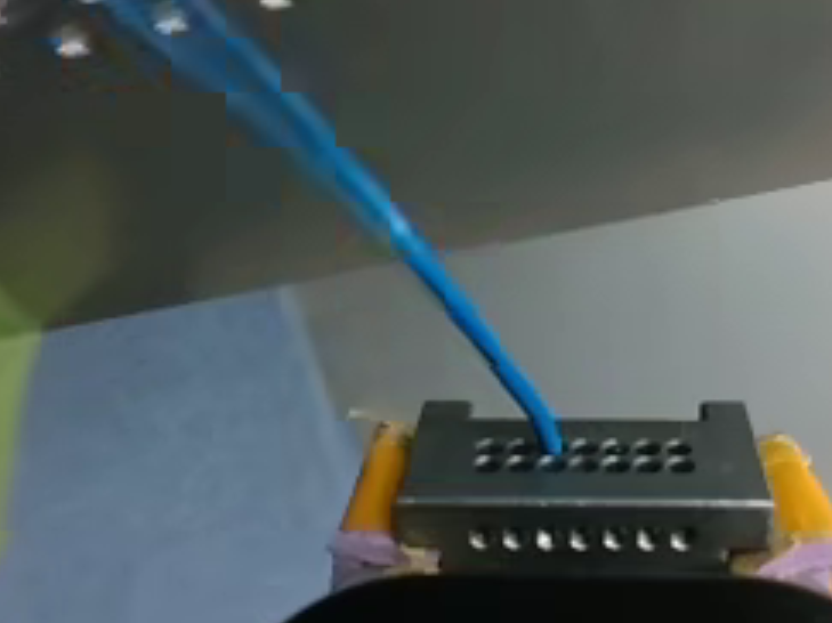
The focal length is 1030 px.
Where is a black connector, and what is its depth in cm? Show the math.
Position in the image: (580, 522)
Opposite edges: (398, 487), (768, 487)
Size in pixels = 768 - 398 = 370 px
Physical size ≈ 4.5 cm
Depth = focal length * physical size / size in pixels = 1030 * 4.5 / 370 = 12.5 cm
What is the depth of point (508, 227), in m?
0.224
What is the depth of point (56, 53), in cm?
19.2
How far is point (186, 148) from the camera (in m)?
0.208
